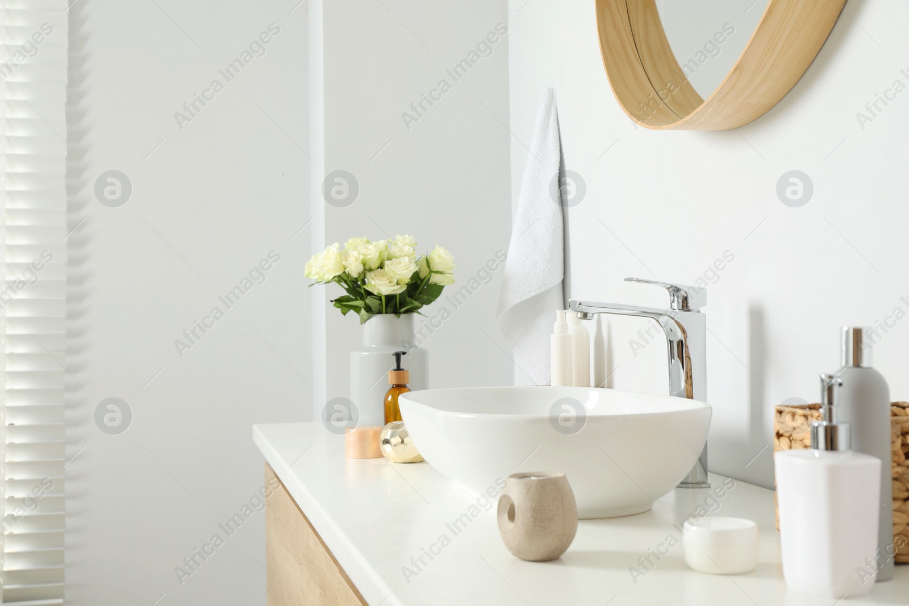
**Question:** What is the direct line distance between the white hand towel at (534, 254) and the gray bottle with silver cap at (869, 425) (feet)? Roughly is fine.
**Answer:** It's about 3 feet.

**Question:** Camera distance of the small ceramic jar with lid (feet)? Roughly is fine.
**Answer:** Looks like 4 feet.

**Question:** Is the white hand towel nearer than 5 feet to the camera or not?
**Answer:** no

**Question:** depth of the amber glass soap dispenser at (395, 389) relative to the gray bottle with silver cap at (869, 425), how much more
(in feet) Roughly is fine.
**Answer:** The gap is 2 feet.

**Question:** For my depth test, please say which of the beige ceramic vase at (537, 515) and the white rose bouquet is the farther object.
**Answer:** It's the white rose bouquet.

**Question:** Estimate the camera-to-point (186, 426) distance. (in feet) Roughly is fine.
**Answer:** Estimated at 8 feet.

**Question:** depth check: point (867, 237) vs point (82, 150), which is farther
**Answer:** Point (82, 150) is the more distant one.

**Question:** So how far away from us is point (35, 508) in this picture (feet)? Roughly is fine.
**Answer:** I'd say 8 feet.

